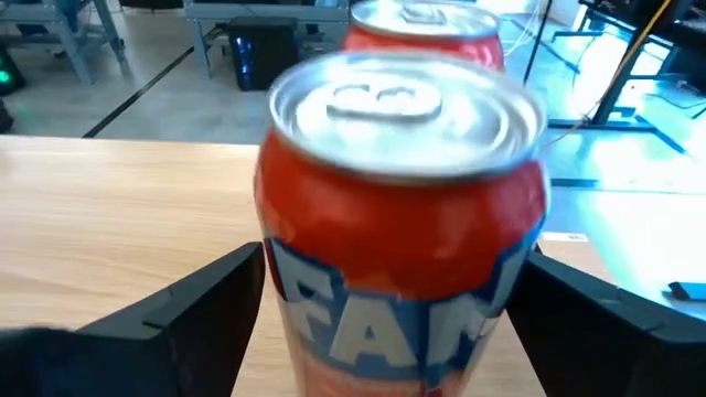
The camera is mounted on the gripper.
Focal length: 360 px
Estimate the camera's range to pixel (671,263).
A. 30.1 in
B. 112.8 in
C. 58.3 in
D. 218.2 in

C

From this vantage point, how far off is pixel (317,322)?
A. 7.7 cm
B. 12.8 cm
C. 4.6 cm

A

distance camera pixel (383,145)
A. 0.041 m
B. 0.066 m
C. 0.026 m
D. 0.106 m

B

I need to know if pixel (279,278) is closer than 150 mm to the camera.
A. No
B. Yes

B

